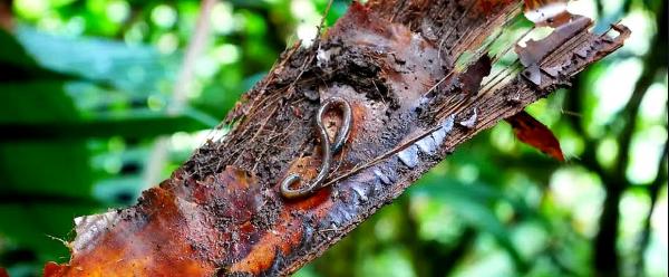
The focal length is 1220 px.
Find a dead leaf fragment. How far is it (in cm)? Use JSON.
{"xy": [535, 134], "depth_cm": 54.2}
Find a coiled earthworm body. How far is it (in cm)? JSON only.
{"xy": [325, 149], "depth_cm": 49.5}
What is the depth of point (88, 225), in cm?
46.5
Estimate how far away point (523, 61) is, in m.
0.51
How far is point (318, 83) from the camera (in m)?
0.52
